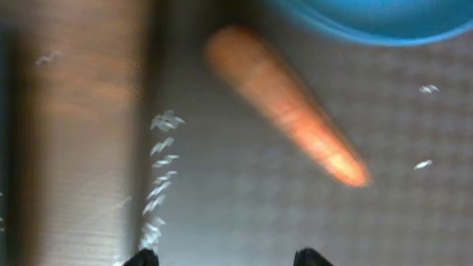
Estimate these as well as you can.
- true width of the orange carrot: 25 mm
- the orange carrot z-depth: 187 mm
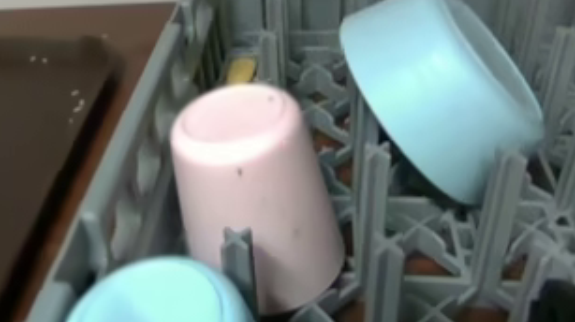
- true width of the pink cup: 62 mm
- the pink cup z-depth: 238 mm
